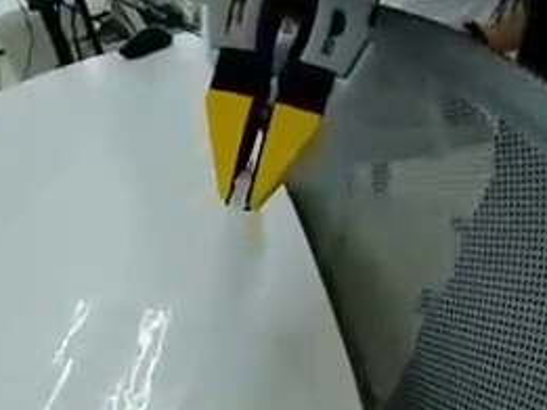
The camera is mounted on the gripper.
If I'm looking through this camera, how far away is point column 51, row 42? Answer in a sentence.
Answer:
Looking through the camera, point column 51, row 42 is about 0.902 meters away.
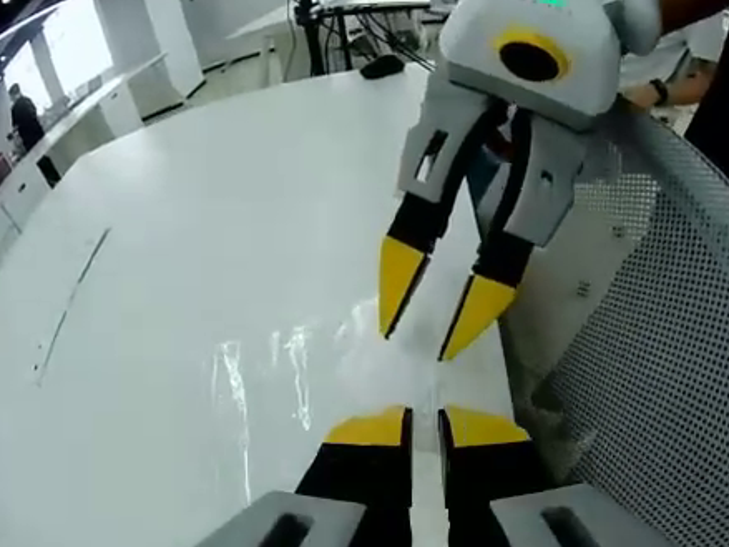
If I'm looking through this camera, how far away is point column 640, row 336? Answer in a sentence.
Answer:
Looking through the camera, point column 640, row 336 is about 0.167 meters away.
